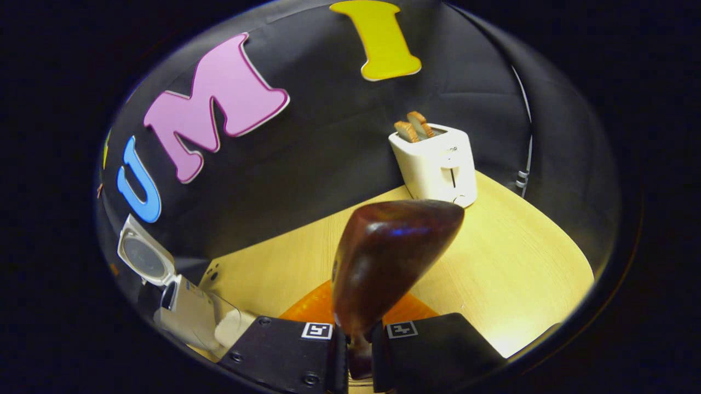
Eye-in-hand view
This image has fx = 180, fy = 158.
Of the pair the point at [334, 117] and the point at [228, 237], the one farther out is the point at [228, 237].
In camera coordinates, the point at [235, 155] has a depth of 302 millimetres.
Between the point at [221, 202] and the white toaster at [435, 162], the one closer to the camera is the white toaster at [435, 162].
